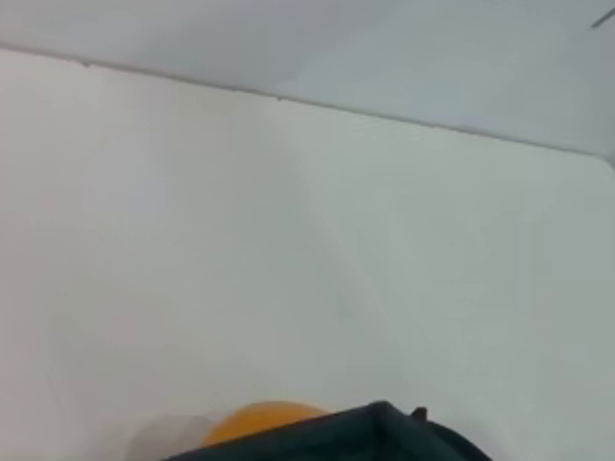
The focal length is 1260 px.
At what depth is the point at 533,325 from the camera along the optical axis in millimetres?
713

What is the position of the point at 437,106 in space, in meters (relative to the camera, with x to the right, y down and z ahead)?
(0.075, -0.072, 0.728)

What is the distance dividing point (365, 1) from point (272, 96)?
79mm

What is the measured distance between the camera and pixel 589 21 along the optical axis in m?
0.70

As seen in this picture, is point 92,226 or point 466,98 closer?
point 92,226

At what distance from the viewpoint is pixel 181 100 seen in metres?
0.59

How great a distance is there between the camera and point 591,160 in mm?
906

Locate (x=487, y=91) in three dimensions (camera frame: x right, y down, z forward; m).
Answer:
(0.105, -0.081, 0.736)

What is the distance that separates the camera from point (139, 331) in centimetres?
48.4

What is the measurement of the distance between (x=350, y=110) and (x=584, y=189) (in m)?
0.25

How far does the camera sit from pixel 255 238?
569mm

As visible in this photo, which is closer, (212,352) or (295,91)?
(212,352)

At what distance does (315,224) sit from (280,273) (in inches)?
1.98

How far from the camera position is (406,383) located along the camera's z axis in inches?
23.30

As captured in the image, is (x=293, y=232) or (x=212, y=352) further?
(x=293, y=232)

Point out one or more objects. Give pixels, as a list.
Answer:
- pear [266,420]

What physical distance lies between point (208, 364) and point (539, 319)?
28.1 cm

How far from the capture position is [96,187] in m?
0.51
